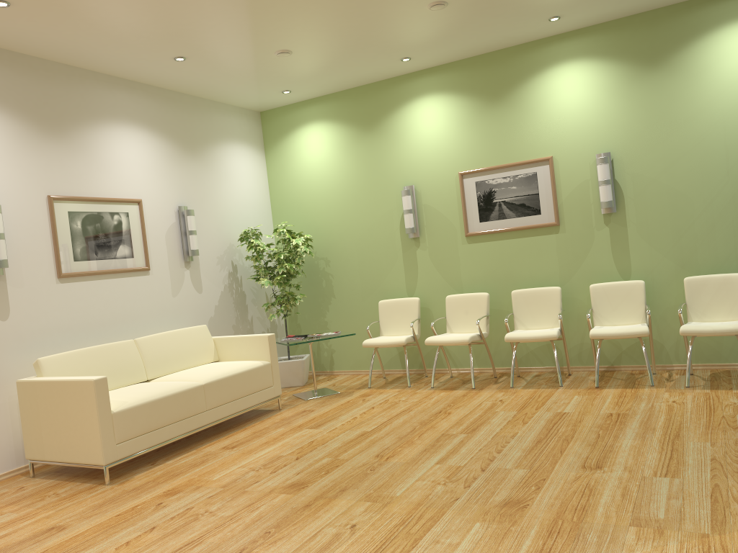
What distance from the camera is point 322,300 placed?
7.81 meters

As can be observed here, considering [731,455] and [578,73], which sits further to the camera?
[578,73]

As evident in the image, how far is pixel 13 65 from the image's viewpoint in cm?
518

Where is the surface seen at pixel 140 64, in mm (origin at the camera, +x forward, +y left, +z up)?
(5830, 2087, 1936)

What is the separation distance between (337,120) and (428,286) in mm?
2244

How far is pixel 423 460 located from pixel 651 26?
4516mm

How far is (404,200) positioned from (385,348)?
1.73 meters

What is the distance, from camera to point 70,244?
5.50 m

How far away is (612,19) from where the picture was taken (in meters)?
6.04

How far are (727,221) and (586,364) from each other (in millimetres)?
1850

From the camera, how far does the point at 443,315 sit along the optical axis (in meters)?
7.08

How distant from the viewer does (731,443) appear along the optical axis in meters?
3.85

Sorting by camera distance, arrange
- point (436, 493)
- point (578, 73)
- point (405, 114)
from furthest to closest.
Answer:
1. point (405, 114)
2. point (578, 73)
3. point (436, 493)

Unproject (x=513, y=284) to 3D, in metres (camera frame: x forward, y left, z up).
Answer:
(6.68, -1.51, -0.08)

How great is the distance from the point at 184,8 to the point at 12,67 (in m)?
1.61

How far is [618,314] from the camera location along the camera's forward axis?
601cm

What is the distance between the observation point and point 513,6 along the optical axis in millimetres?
5432

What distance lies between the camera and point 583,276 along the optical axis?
635 centimetres

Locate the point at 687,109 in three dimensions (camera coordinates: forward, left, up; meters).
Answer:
(5.81, -2.89, 1.52)

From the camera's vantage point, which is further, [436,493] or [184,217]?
[184,217]

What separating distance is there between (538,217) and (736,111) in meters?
1.95

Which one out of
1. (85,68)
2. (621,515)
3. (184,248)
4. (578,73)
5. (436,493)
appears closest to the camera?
(621,515)

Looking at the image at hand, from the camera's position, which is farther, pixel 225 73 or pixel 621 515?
pixel 225 73
